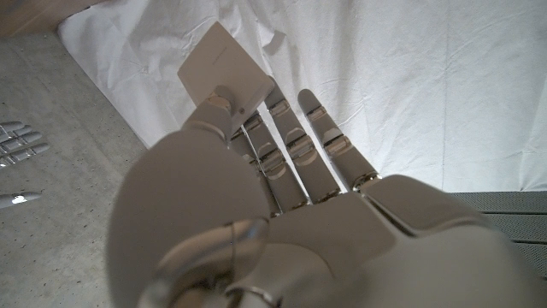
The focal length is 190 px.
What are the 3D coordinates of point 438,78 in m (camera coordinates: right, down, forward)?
(0.490, -0.217, 0.552)

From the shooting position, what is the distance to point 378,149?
0.713 m

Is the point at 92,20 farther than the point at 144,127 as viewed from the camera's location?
No

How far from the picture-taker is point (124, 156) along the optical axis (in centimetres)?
89.5

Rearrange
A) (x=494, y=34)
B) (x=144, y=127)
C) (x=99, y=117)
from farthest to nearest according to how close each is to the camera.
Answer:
(x=144, y=127), (x=99, y=117), (x=494, y=34)

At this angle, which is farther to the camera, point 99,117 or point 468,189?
point 99,117

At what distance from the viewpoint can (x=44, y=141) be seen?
671 mm

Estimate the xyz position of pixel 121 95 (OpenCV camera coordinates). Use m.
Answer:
(-0.634, -0.252, 0.812)

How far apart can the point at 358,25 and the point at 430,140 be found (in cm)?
44.3

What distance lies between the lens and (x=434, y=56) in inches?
20.68

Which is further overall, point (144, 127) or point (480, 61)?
point (144, 127)

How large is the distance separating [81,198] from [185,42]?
2.272 feet

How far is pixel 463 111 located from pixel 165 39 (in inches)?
39.64

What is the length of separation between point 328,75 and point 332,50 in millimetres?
69

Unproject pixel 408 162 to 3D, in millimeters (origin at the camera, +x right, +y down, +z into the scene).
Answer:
(522, 8, 720)

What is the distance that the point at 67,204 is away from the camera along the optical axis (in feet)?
2.352

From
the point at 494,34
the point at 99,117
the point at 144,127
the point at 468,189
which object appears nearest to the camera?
the point at 494,34

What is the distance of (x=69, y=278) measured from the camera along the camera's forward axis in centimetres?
71.1

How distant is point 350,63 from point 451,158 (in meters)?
0.494

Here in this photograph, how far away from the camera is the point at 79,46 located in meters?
0.711

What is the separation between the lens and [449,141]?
648mm

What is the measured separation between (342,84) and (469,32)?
31.1 centimetres

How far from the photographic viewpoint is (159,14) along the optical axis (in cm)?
64.2
